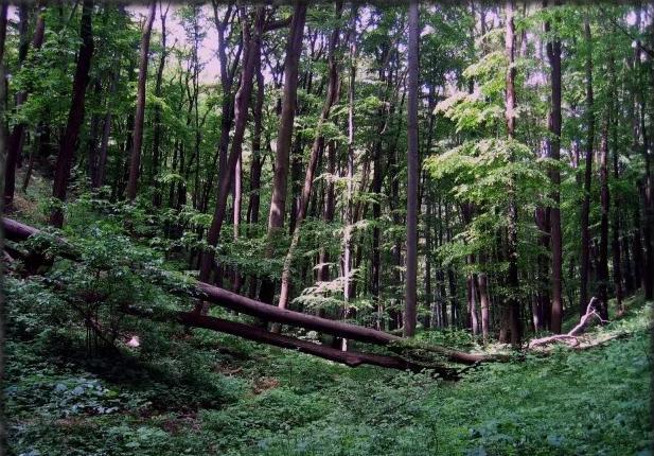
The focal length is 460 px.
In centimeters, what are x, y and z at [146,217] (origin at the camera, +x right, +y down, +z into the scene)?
(-478, -27, 1223)

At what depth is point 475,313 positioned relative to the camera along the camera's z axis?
24891mm

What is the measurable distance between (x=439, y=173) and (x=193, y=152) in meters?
21.9

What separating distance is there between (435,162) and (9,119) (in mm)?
12445

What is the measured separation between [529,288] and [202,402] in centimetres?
834

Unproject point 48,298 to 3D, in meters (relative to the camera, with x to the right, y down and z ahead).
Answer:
(-4.56, 1.15, 7.54)

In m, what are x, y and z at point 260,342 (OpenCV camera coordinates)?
(-1.74, 2.96, 12.00)

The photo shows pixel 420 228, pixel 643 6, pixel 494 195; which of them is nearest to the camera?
pixel 643 6

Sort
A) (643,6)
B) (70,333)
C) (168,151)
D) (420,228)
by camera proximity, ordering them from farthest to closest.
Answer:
(168,151) > (420,228) > (70,333) > (643,6)

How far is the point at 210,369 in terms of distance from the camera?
10148mm

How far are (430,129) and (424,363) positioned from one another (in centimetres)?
1360

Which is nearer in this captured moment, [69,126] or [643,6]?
[643,6]

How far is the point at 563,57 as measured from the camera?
21.3 m

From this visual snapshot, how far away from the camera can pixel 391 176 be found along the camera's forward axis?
84.2 ft

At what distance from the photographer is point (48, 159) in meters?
28.2

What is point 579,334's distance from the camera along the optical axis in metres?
14.1

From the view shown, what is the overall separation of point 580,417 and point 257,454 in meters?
3.54

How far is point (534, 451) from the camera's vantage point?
412cm

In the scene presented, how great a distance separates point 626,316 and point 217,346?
17.1 meters

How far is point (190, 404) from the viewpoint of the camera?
8180 millimetres

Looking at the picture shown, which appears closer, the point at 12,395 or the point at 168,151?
the point at 12,395

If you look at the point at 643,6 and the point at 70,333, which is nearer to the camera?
the point at 643,6

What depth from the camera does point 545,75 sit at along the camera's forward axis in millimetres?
23203
